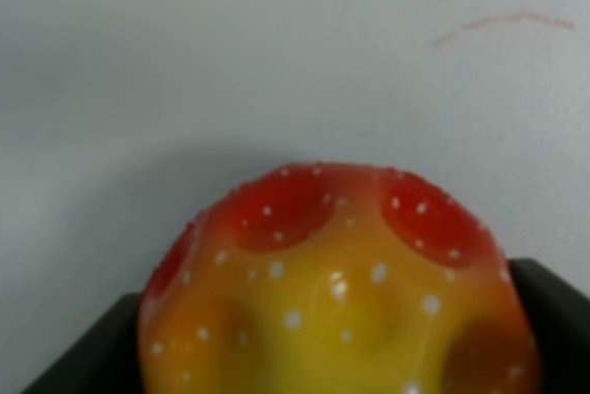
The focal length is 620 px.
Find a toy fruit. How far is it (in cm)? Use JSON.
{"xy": [338, 302], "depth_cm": 7.6}
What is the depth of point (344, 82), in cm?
13.2
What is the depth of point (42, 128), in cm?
13.0
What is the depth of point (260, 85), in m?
0.13
